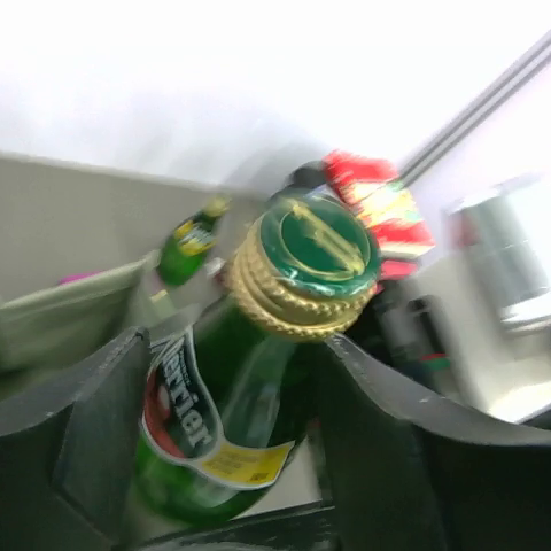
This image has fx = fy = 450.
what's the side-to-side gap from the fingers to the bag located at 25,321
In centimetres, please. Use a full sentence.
To be in line with the bag located at 25,321, the fingertips should slide 14.0 centimetres left.

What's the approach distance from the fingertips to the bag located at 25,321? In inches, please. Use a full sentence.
The approach-axis offset between the TCP and the bag located at 25,321 is 3.6 inches.

